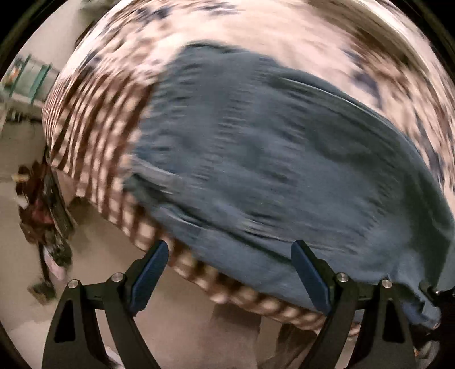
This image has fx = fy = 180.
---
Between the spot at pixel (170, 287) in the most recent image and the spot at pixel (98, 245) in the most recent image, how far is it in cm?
46.3 cm.
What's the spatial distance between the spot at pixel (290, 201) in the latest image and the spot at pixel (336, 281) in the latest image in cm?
8.7 cm.
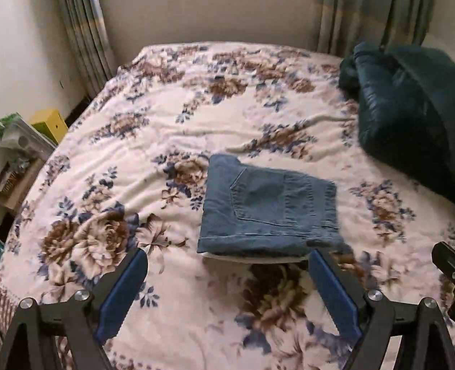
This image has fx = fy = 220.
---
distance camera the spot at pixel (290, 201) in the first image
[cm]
14.4 cm.
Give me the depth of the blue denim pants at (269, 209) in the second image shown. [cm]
44.4 cm.
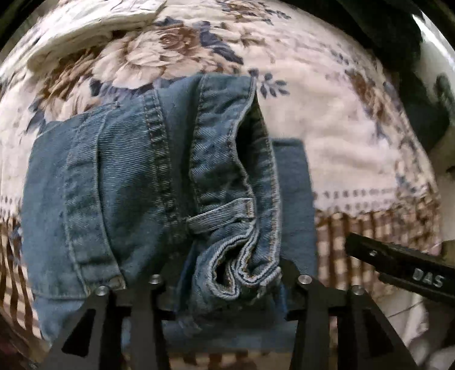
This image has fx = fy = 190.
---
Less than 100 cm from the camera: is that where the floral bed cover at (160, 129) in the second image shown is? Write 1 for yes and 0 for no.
1
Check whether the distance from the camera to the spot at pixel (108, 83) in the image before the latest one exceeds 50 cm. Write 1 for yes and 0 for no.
1
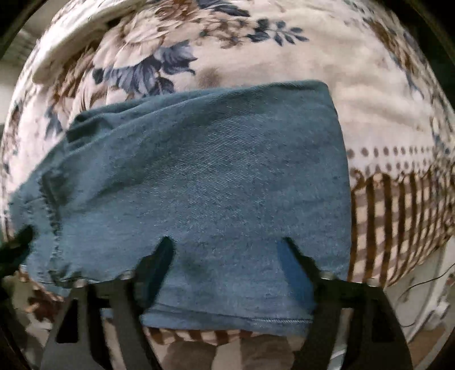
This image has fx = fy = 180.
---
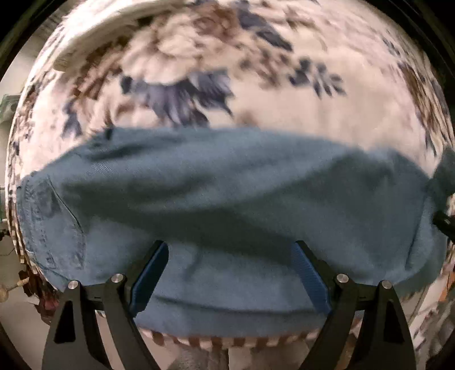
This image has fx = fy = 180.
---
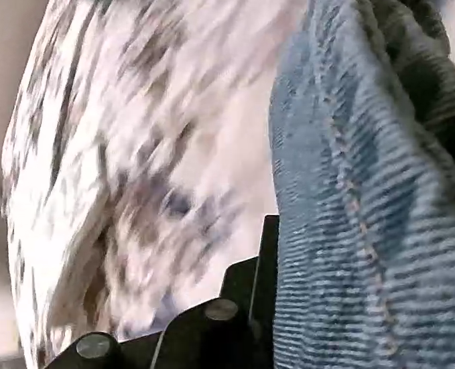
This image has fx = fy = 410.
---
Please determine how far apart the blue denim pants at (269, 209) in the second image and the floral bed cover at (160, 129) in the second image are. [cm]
47.1 cm.
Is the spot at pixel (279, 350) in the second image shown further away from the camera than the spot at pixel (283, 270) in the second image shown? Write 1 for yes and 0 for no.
0
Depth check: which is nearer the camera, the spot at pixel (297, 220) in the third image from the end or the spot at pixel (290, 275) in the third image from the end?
The spot at pixel (290, 275) in the third image from the end.
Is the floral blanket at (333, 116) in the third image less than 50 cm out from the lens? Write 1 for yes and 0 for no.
1
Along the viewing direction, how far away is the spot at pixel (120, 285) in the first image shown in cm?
6.5 cm.
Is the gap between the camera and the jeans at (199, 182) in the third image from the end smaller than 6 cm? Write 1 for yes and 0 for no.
0
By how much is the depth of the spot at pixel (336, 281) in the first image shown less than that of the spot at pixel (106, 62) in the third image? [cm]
13.1 cm.
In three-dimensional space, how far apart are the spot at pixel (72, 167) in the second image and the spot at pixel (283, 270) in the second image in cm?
73.3 cm.
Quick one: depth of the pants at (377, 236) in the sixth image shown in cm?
5.9 cm.
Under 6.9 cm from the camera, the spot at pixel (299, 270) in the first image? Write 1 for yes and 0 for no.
0
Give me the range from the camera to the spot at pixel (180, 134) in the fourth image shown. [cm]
14.5 cm.
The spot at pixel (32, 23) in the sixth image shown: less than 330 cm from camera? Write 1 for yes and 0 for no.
1
